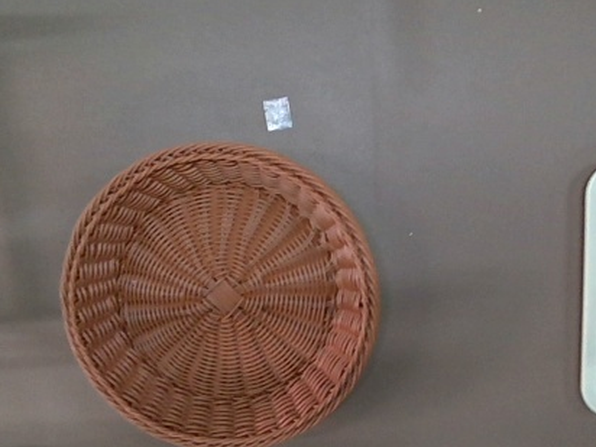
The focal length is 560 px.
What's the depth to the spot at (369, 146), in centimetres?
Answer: ~55.9 cm
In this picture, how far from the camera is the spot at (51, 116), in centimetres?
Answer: ~57.2 cm
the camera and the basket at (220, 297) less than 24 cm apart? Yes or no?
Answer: no
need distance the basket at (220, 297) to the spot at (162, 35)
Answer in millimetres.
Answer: ~260 mm
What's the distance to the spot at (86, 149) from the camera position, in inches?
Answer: ~22.5 in
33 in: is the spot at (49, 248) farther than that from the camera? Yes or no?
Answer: no
